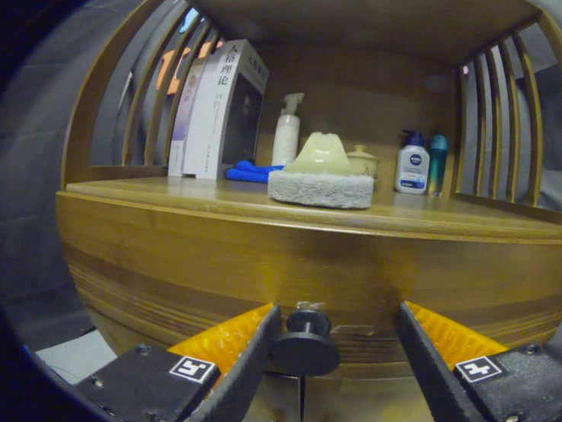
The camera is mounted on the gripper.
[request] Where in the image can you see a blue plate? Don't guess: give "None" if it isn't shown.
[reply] None
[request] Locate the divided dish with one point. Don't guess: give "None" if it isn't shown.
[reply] None
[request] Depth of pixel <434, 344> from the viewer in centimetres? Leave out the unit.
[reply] 8.0
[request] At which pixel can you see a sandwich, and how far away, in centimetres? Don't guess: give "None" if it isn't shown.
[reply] None
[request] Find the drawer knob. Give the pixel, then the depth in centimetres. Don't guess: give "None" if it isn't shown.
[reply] <304, 346>, 10.0cm
